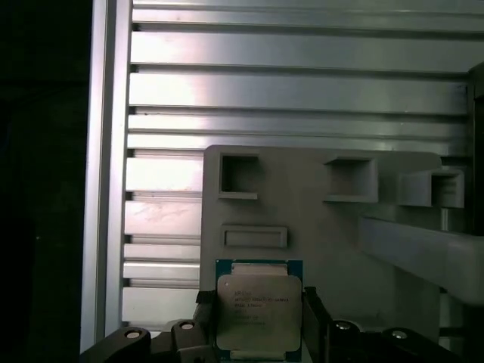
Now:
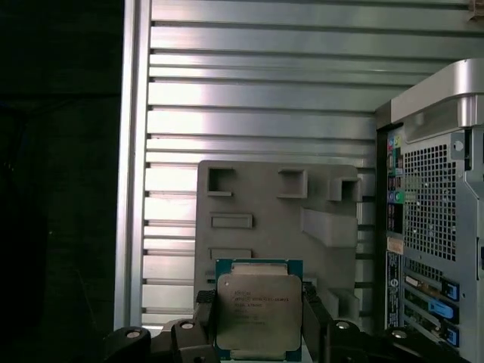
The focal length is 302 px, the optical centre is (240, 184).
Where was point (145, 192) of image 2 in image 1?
[126, 193]
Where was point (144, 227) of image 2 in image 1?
[123, 245]
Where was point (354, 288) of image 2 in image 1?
[438, 336]
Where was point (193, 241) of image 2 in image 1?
[197, 266]
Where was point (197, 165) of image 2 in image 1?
[203, 152]
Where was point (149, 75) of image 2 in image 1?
[132, 20]
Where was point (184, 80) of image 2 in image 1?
[183, 28]
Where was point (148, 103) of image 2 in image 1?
[131, 61]
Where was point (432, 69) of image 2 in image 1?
out of view
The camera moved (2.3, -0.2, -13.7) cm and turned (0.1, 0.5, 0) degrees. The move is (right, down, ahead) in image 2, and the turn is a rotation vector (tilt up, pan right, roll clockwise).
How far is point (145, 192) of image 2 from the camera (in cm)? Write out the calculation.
Match in image 1: (126, 193)
Lens distortion: small
Without the rotation = (126, 193) rotated by (-0.1, -0.5, 0) degrees = (123, 194)
Shift in x = 123 - 145 = -22 px
Pixels from centre = 123 - 240 = -117 px
Depth = (focal length * move right - pixels from centre * move ahead) / shift = (302 * 2.3 - (-117) * (-13.7)) / (-22) = (694.6 - 1602.9) / (-22) = -908.3 / (-22) = 41.3 cm
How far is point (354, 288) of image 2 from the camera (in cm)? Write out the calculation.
Match in image 1: (438, 336)
Lens distortion: small
Without the rotation = (438, 336) rotated by (-0.1, -0.5, 0) degrees = (434, 336)
Shift in x = 434 - 354 = 80 px
Pixels from centre = 434 - 240 = 194 px
Depth = (focal length * move right - pixels from centre * move ahead) / shift = (302 * 2.3 - 194 * (-13.7)) / 80 = (694.6 - (-2657.8)) / 80 = 3352.4 / 80 = 41.9 cm
